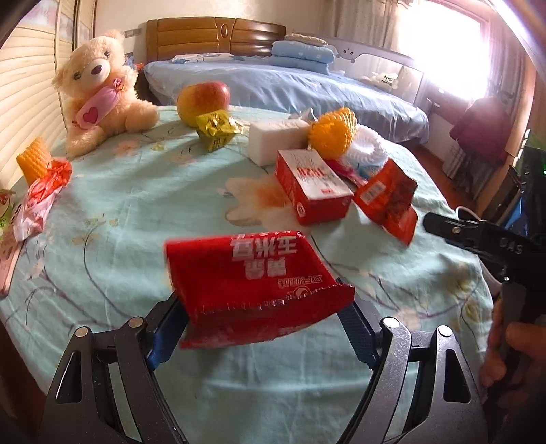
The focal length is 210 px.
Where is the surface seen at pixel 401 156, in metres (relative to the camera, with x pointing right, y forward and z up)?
(0.284, 0.347, 0.139)

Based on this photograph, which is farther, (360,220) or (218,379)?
(360,220)

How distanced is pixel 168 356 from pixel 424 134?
76.98 inches

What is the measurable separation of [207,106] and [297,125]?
0.496ft

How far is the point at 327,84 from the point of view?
59.1 cm

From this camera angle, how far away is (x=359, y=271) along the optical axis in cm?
15.6

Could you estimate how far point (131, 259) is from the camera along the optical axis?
14.0 centimetres

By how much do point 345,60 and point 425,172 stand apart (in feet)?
7.18

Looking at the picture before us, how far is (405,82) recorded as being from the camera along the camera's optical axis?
1244 mm

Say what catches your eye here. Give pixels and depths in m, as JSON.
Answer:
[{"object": "red snack wrapper", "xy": [256, 283], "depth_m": 0.094}]

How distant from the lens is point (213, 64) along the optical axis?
1.11 m

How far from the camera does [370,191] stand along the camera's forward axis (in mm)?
204

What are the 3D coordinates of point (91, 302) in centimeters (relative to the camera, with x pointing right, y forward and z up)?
(-12.4, 10.7, -5.7)

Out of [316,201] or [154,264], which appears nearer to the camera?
[154,264]

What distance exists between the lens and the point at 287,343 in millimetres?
115

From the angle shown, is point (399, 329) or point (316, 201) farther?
point (316, 201)

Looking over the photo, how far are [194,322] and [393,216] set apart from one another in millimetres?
206

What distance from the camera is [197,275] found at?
88 mm
